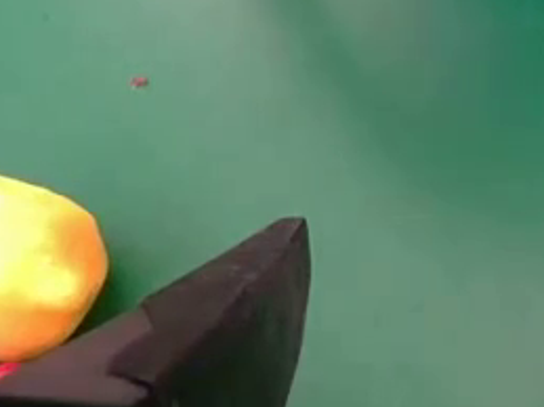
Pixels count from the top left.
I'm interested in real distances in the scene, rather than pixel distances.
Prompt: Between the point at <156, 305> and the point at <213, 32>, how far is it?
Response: 23.4 cm

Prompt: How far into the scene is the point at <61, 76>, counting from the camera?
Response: 31.4 cm

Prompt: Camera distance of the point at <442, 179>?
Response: 23.2 cm

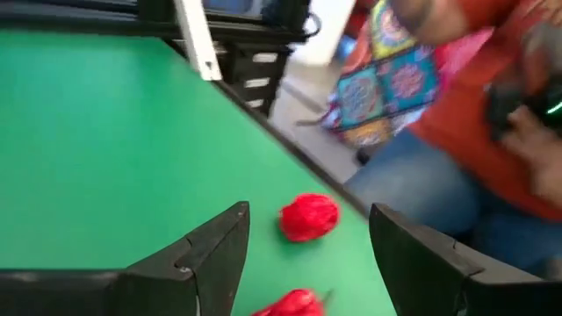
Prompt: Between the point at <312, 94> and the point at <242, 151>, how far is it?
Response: 192.0 cm

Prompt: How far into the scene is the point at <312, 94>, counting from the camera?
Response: 205.4 cm

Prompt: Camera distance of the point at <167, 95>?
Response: 23.3 cm

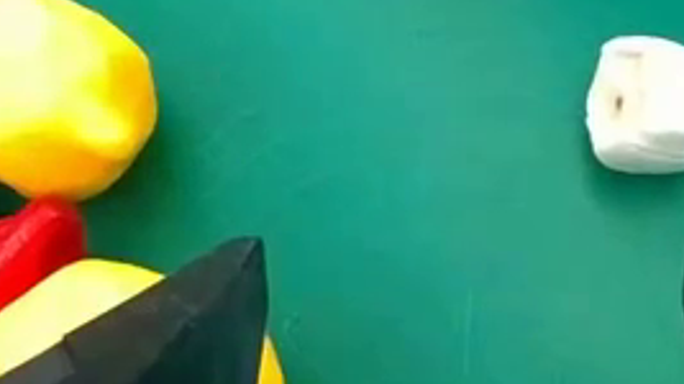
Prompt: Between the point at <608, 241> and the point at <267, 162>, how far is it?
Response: 9.6 cm

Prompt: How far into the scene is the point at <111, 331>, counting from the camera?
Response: 8.1 cm

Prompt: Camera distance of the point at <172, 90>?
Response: 25.3 cm

